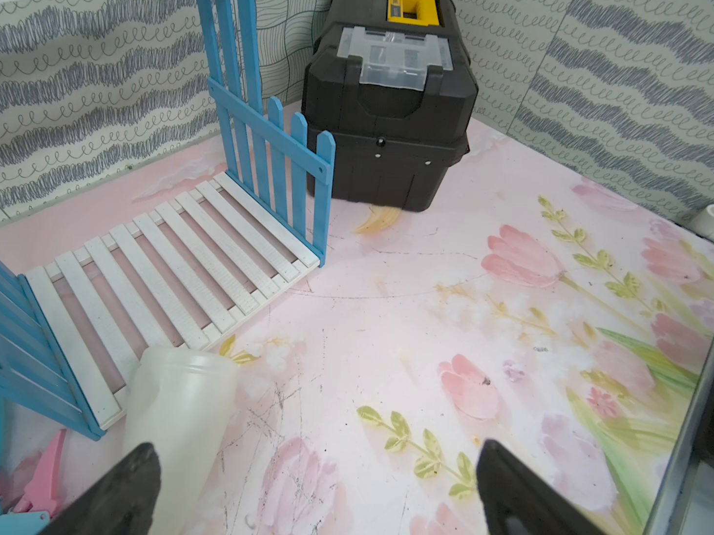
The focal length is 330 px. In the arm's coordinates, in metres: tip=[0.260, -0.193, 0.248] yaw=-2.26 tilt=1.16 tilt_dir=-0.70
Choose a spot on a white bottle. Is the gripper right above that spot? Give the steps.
White bottle: at (182, 387)
Going straight down, the gripper lands at: (317, 525)
Gap right in the image ≈ -0.102 m
Gap up in the image ≈ 0.075 m
Image right, in the arm's axes = (cos(yaw), sin(yaw)) = (cos(-2.26), sin(-2.26)) = (-0.636, -0.772)
Image up, in the arm's axes = (-sin(yaw), cos(yaw)) = (0.772, -0.636)
Move = gap right × image right + gap up × image up = -0.102 × (-0.636, -0.772) + 0.075 × (0.772, -0.636) = (0.123, 0.031) m
Goal = tip + move = (0.260, -0.193) + (0.123, 0.031) = (0.383, -0.162) m
Length of the move = √(0.123² + 0.031²) = 0.127 m
Lined up (within 0.02 m)? 0.127 ≥ 0.02, so no
